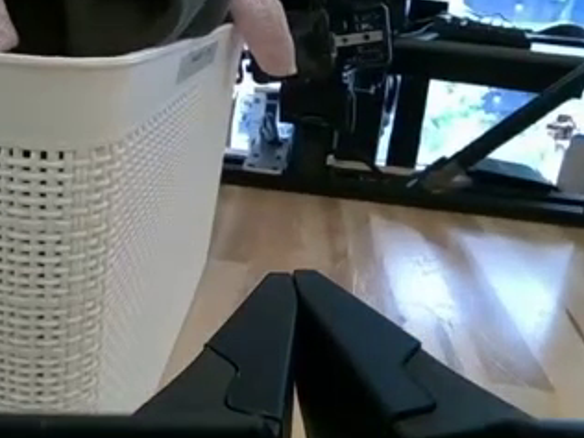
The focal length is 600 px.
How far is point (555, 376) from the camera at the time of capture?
0.490m

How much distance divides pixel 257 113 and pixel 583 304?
47.4cm

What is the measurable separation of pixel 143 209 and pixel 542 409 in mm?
344

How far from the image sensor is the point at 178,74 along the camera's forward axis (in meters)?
0.252

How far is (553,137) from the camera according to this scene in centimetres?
87.7

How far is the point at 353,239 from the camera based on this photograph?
0.691 meters

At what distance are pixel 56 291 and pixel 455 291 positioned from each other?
472 mm

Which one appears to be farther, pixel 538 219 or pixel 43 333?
pixel 538 219

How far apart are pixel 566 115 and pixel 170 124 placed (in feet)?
2.369

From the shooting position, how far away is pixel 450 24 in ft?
3.689

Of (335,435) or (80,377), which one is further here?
(80,377)

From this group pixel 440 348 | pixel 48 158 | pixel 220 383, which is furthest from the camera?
pixel 440 348

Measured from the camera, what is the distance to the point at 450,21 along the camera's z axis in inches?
44.27

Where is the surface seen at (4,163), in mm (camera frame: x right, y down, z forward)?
(-89, -17, 176)

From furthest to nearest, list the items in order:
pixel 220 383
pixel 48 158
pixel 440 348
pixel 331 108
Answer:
pixel 331 108 → pixel 440 348 → pixel 48 158 → pixel 220 383

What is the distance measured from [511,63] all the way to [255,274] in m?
0.726

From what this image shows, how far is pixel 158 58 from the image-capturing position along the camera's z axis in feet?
0.694

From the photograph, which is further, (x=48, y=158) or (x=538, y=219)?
(x=538, y=219)

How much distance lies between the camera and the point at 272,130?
0.855 metres

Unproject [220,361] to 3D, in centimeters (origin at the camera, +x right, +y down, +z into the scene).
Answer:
(-0.8, 1.7, 7.0)

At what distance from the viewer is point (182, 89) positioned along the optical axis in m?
0.268

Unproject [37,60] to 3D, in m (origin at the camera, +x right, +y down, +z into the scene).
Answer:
(-0.074, -0.046, 0.165)

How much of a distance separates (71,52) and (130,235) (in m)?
0.074
